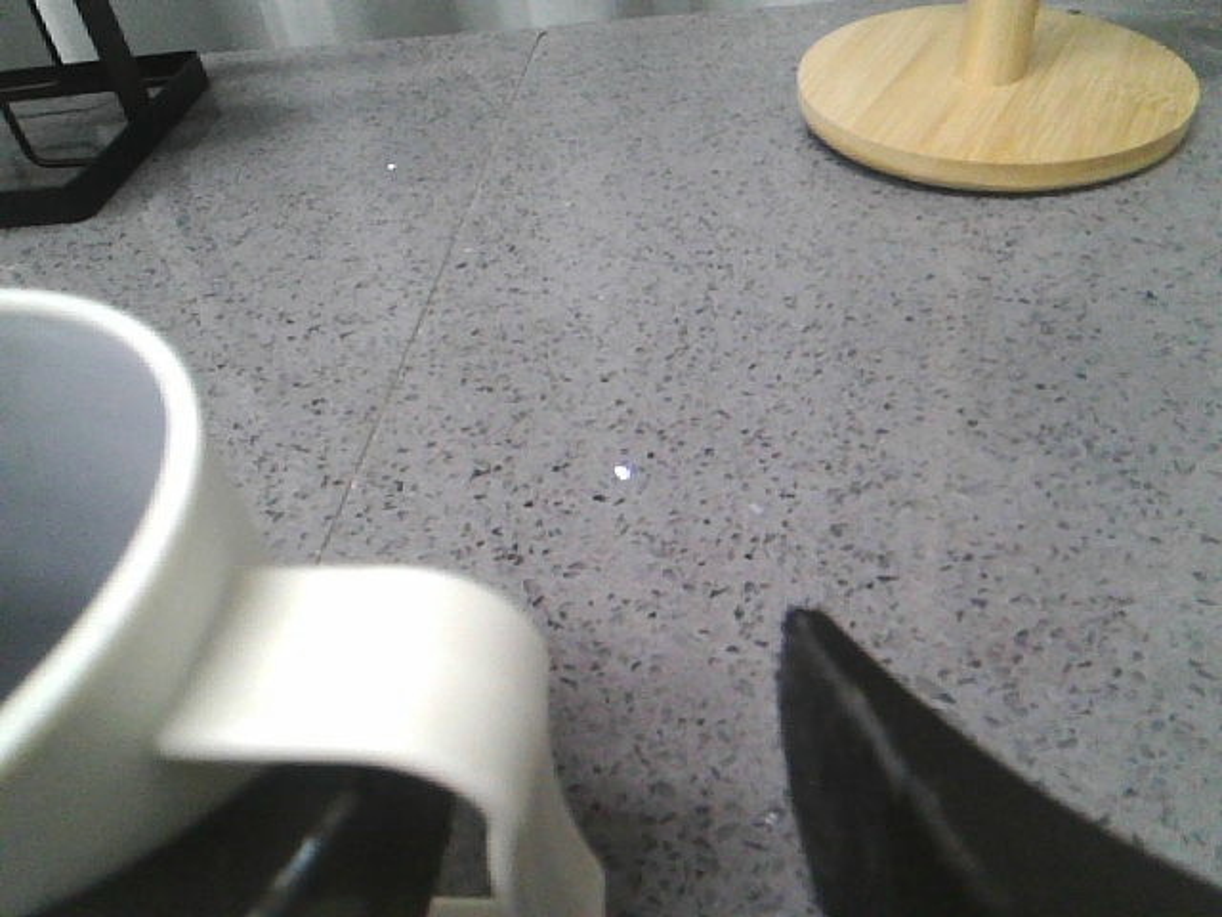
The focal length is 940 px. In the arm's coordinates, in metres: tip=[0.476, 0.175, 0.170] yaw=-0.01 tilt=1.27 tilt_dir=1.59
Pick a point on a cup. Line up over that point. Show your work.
Cup: at (172, 663)
Where the gripper would land: (659, 871)
Offset right in the image: about -0.030 m
Offset up in the image: about -0.028 m (as if seen from straight overhead; perspective puts the point's pixel above the landing spot)
Image right, in the arm's axes = (cos(yaw), sin(yaw)) = (cos(-0.01), sin(-0.01)) = (1.000, -0.010)
Image up, in the arm's axes = (-sin(yaw), cos(yaw)) = (0.010, 1.000)
Move = offset right * image right + offset up * image up = -0.030 * (1.000, -0.010) + (-0.028) * (0.010, 1.000) = (-0.030, -0.028) m
Goal = tip + move = (0.476, 0.175) + (-0.030, -0.028) = (0.446, 0.147) m
Distance to move = sqrt((-0.030)^2 + (-0.028)^2) = 0.041 m
Lined up to begin with (within 0.02 m)? 0.041 >= 0.02, so no
